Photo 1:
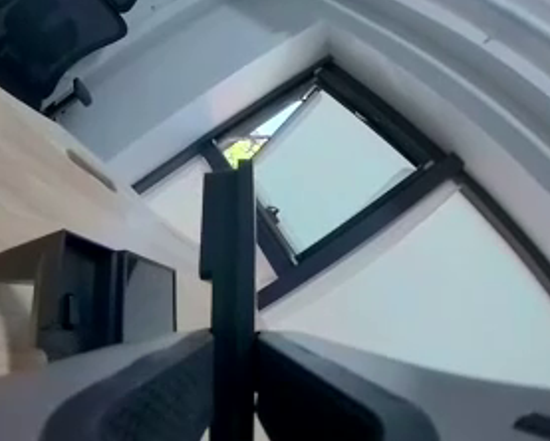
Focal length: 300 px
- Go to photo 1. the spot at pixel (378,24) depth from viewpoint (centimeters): 129.0
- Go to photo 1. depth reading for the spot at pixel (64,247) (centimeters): 14.2
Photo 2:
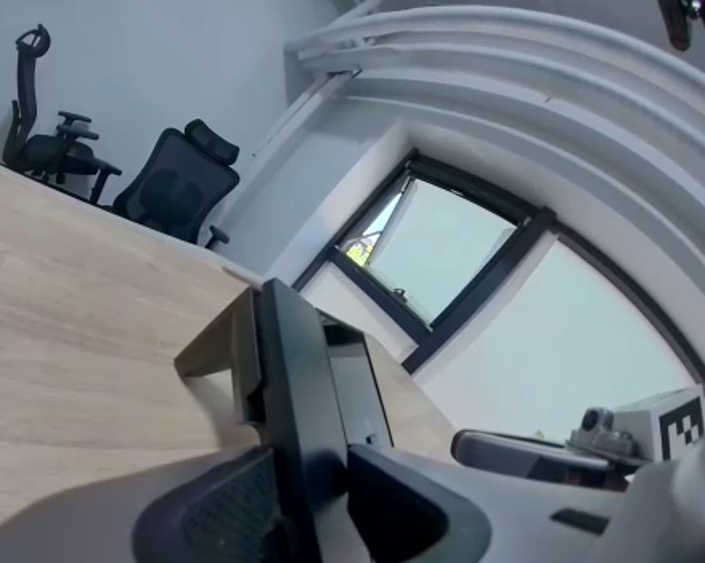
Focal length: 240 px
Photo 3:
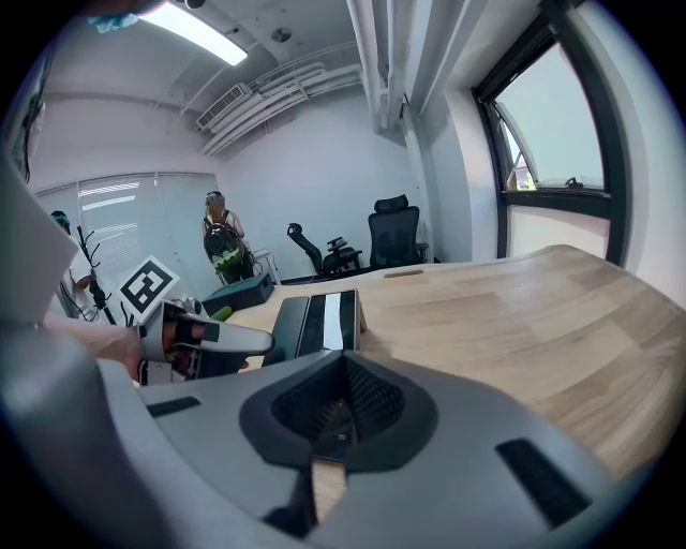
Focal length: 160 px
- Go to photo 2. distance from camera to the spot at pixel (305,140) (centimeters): 180.1
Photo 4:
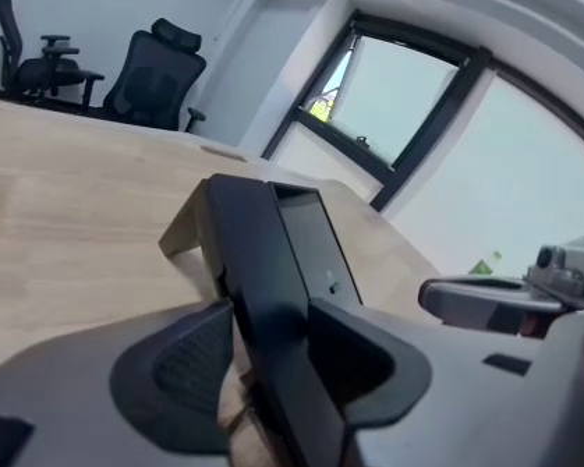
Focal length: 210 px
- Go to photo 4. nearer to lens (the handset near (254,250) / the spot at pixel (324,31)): handset near (254,250)
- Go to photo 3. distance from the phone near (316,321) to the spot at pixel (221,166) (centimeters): 360.1
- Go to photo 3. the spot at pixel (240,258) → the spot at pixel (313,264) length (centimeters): 94.8
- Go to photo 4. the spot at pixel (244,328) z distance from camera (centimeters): 10.1
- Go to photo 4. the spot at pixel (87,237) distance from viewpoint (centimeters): 12.2
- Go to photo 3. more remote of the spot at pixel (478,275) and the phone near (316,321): spot at pixel (478,275)
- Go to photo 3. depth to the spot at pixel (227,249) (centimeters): 123.9
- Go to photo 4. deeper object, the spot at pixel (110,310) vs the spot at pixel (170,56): spot at pixel (170,56)
